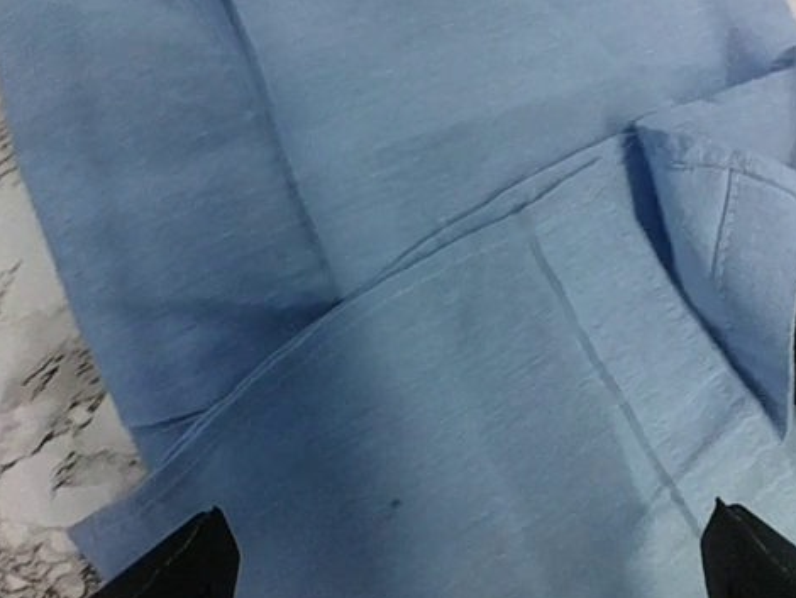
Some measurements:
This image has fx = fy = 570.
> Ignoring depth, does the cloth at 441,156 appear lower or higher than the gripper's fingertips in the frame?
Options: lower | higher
higher
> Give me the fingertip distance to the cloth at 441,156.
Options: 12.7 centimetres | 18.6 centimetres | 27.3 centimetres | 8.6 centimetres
8.6 centimetres
